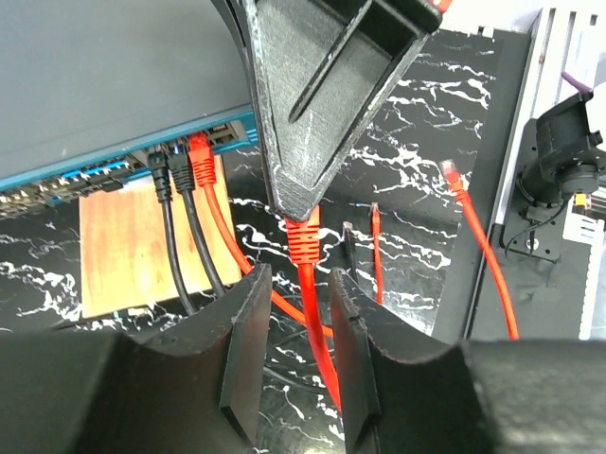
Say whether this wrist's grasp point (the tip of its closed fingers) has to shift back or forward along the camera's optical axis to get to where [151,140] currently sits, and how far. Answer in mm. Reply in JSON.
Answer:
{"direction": "forward", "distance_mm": 71}

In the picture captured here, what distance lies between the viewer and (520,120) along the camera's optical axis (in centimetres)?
53.2

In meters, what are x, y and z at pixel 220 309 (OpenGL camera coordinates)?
(-0.022, -0.021, -0.097)

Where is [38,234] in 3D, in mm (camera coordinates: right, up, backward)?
(-405, -6, -556)

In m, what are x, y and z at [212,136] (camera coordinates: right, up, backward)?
(-0.060, 0.061, -0.239)

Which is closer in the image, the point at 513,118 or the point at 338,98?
the point at 338,98

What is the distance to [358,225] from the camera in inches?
20.01

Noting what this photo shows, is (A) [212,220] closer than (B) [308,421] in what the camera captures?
No

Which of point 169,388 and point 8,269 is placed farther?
point 8,269

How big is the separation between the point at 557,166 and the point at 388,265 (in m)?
0.217

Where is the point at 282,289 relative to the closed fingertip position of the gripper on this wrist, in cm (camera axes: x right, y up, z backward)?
(-2.7, -6.0, -34.2)

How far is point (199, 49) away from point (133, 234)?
0.362m

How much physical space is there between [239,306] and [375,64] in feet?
0.329

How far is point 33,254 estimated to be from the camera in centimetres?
54.6

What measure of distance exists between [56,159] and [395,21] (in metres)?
0.209

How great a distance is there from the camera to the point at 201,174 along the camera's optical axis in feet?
0.743

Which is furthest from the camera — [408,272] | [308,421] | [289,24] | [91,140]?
[408,272]

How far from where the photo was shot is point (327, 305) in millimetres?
479

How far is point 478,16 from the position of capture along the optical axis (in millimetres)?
602

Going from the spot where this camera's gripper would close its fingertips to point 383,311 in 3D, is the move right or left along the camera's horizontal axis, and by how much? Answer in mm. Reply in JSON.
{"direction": "right", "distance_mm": 23}

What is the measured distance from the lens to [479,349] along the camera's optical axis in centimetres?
3.8

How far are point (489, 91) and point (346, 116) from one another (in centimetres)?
52.1

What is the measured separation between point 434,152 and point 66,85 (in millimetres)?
449

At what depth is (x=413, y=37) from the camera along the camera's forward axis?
12.6cm

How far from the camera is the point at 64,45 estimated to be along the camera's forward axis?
0.244 metres

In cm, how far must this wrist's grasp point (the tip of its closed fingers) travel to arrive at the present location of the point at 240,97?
12.7

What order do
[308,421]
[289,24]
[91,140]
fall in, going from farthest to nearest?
[308,421] → [91,140] → [289,24]
